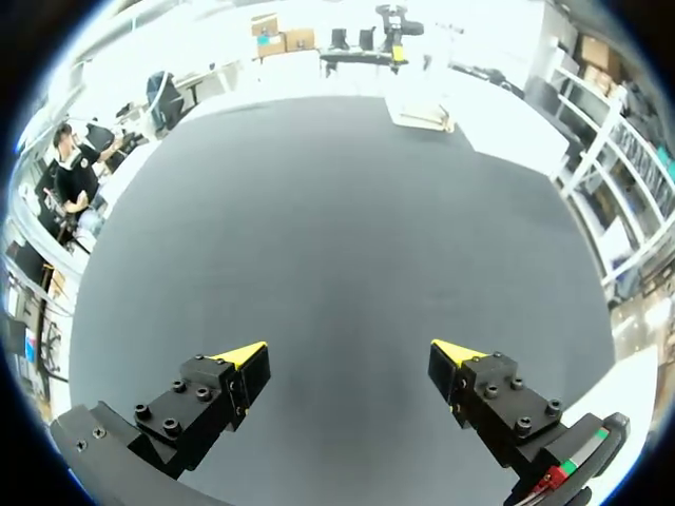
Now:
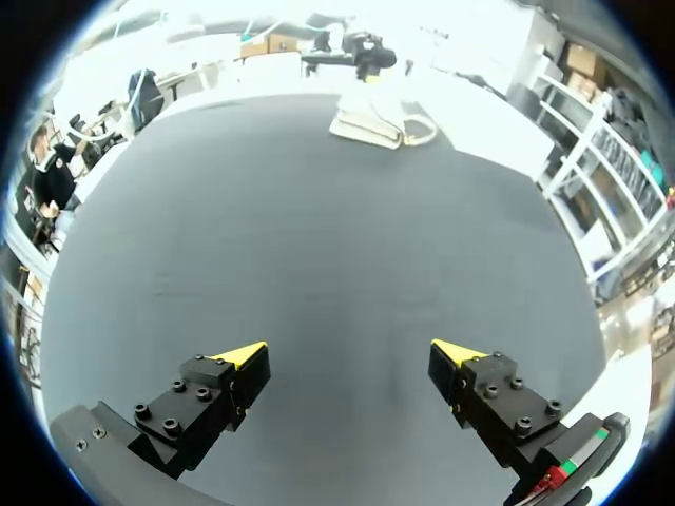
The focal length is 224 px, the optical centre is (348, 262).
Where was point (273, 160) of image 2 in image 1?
[300, 163]
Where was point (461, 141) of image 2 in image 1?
[479, 142]
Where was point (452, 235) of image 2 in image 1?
[467, 234]
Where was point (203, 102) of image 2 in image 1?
[225, 103]
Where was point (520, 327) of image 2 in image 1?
[528, 323]
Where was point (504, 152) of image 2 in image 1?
[521, 151]
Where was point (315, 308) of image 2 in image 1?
[341, 299]
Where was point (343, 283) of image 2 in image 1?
[366, 277]
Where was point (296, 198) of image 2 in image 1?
[323, 200]
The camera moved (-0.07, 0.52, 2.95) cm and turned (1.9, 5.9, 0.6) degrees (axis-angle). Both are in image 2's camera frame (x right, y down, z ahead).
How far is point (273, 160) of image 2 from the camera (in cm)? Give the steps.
Same point in image 1: (300, 163)
Lens distortion: too large to triangulate
Depth by eye ≈ 32.9 cm
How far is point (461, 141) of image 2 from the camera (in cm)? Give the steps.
Same point in image 1: (479, 142)
Lens distortion: too large to triangulate
Depth by eye ≈ 42.7 cm
